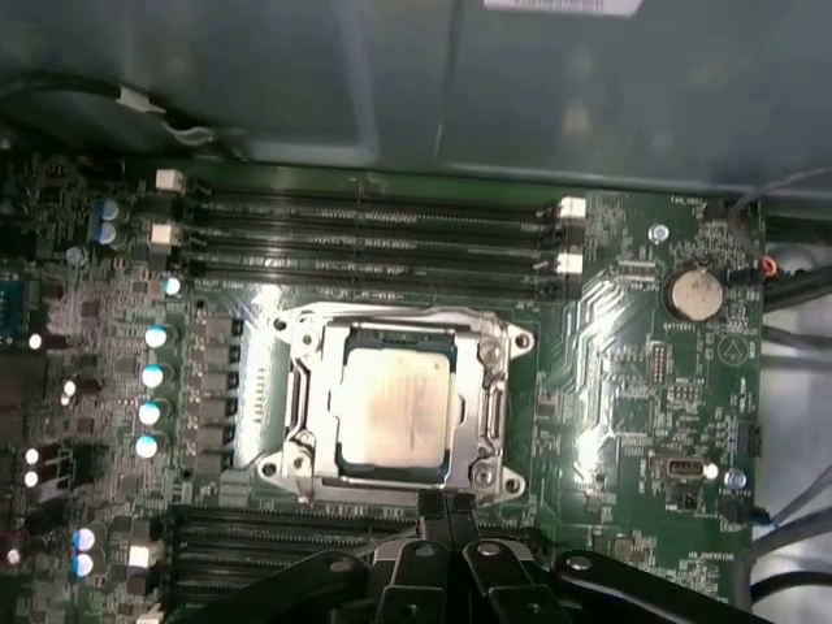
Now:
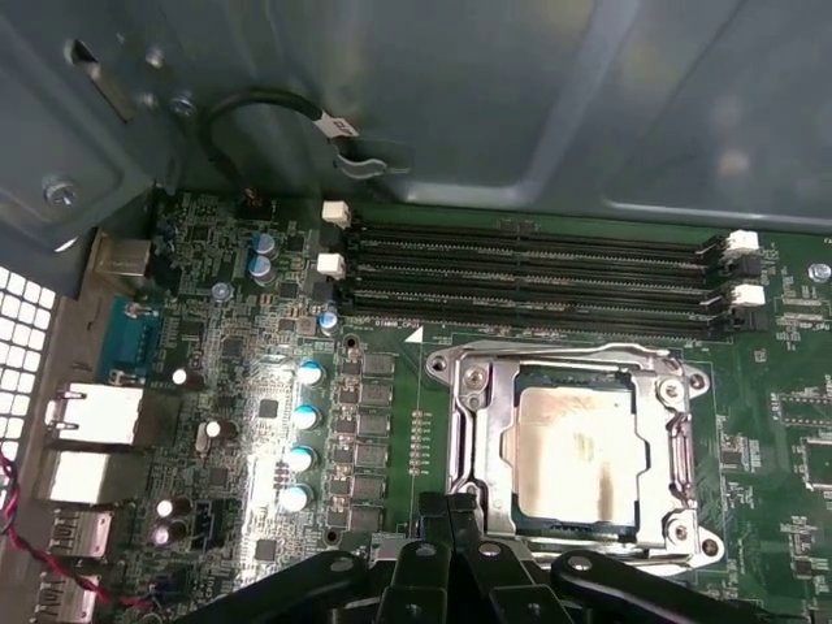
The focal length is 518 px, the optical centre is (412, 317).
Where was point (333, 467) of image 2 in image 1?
[186, 417]
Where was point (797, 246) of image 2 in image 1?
[643, 205]
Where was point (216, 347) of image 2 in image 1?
[75, 309]
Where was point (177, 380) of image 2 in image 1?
[34, 345]
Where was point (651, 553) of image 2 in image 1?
[459, 491]
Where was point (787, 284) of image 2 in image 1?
[625, 244]
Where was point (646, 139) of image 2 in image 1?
[450, 117]
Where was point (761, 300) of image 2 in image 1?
[579, 270]
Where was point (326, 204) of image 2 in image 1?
[159, 173]
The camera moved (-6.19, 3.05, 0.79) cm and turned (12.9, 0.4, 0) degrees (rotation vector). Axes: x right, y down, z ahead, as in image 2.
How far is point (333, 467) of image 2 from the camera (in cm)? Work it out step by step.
In image 1: (186, 417)
Lens distortion: small
Without the rotation = (186, 417) rotated by (-12.9, -0.4, 0) degrees = (165, 546)
Shift in x = 165 - 333 = -168 px
Pixels from centre = 165 - 412 = -247 px
Depth = (focal length * move right - pixels from centre * move ahead) / shift = (518 * (-6.19) - (-247) * 0.79) / (-168) = (-3206.42 - (-195.13)) / (-168) = -3011.29 / (-168) = 17.9 cm
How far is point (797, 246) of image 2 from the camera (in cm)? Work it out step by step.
In image 1: (643, 205)
Lens distortion: small
Without the rotation = (643, 205) rotated by (-12.9, -0.4, 0) degrees = (634, 323)
Shift in x = 634 - 797 = -163 px
Pixels from centre = 634 - 412 = 222 px
Depth = (focal length * move right - pixels from centre * move ahead) / shift = (518 * (-6.19) - 222 * 0.79) / (-163) = (-3206.42 - 175.38) / (-163) = -3381.8 / (-163) = 20.7 cm
